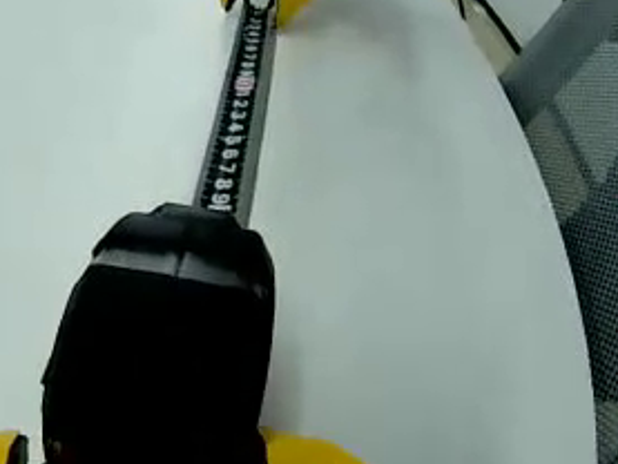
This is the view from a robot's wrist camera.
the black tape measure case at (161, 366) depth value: 7.4cm
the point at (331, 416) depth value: 16.3cm
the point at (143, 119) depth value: 23.7cm
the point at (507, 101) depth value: 33.8cm
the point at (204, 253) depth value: 8.6cm
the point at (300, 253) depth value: 20.4cm
